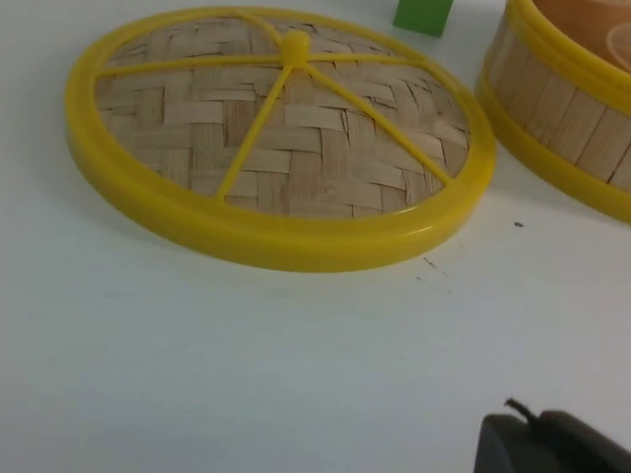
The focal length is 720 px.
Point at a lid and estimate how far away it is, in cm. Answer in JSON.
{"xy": [276, 135], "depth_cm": 34.2}
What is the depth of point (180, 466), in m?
0.244
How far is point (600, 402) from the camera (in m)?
0.294
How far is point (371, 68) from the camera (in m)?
0.394
